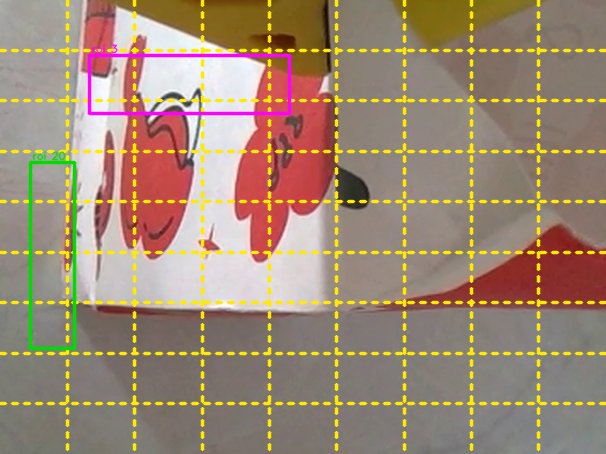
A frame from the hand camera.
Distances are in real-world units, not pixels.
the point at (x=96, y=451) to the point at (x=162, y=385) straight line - 40 millimetres
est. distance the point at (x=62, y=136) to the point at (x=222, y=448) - 160 millimetres
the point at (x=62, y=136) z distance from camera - 295 millimetres
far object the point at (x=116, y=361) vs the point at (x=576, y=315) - the point at (x=576, y=315)
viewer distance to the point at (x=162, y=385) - 308 millimetres
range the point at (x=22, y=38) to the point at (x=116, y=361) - 141 millimetres
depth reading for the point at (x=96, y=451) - 291 millimetres
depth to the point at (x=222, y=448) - 320 millimetres
